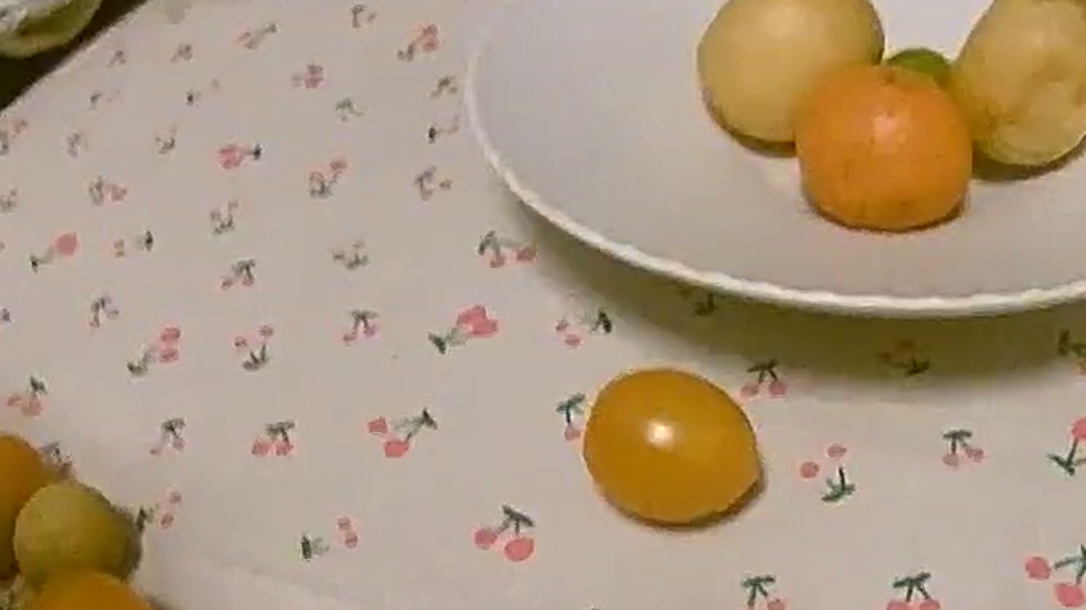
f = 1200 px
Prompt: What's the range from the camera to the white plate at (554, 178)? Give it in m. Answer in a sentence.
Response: The distance between the camera and the white plate at (554, 178) comes out to 0.272 m.

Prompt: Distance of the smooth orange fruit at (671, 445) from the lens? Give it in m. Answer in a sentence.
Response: Seen from the camera, the smooth orange fruit at (671, 445) lies at a depth of 0.233 m.

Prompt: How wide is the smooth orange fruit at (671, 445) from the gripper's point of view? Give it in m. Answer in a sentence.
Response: A grasp on the smooth orange fruit at (671, 445) requires a jaw opening of about 0.033 m.

